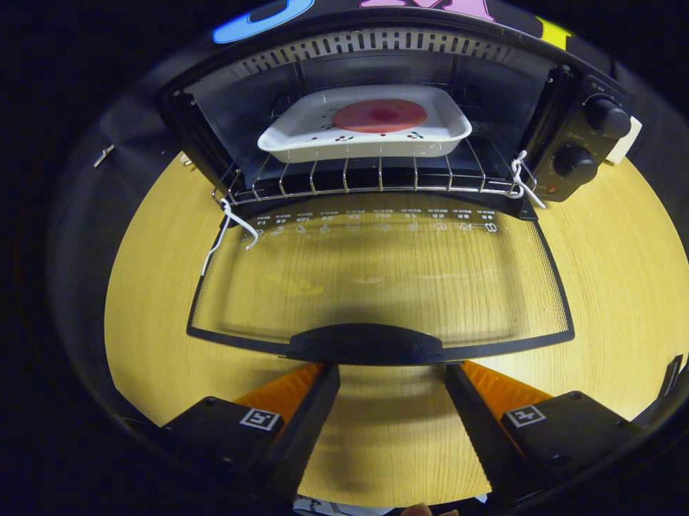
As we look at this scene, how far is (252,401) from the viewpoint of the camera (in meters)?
0.089

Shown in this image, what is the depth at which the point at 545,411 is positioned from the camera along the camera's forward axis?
0.140 ft

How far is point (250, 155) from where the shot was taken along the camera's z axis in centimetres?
18.9

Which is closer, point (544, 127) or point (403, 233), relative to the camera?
point (544, 127)

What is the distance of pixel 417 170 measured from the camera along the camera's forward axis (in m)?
0.153

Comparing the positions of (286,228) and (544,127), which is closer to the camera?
(544,127)

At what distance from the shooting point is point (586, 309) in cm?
12.6

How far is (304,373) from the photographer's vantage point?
12.8cm

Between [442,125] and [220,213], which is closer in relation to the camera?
[442,125]

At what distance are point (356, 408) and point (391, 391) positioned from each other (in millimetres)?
31

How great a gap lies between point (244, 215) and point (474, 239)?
213 mm

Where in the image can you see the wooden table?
[632, 272]

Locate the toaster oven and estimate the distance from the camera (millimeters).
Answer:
[388,115], 159 millimeters

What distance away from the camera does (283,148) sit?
13.9 centimetres

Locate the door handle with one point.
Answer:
(364, 344)

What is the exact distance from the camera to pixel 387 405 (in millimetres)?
135

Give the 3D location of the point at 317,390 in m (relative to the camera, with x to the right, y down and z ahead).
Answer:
(-0.018, 0.079, 0.107)

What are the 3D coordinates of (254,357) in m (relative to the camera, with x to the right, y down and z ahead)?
(-0.079, 0.092, 0.169)

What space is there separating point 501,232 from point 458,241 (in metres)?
0.047

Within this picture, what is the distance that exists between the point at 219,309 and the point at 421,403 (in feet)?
0.622
